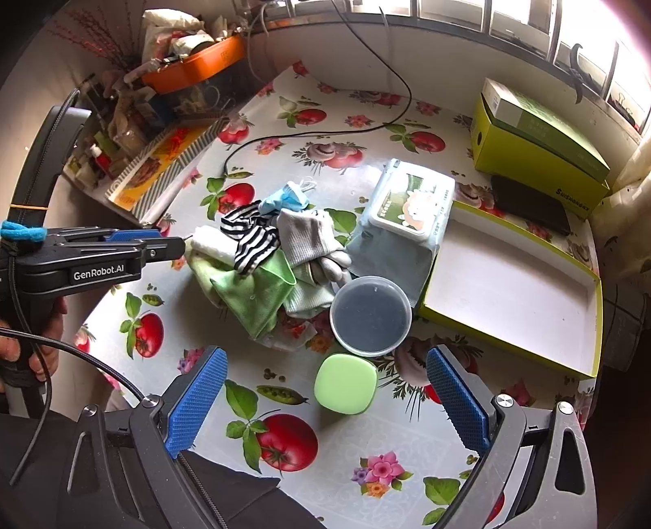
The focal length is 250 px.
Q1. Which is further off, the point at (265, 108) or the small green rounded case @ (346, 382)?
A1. the point at (265, 108)

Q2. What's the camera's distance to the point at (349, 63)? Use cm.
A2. approx. 41.7 centimetres

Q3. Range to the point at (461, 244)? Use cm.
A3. approx. 28.5 centimetres

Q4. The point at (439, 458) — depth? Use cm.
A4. approx. 19.0 centimetres

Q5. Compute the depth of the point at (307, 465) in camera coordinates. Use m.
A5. approx. 0.207 metres

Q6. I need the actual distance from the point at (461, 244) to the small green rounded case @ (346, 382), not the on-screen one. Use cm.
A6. approx. 22.4 centimetres

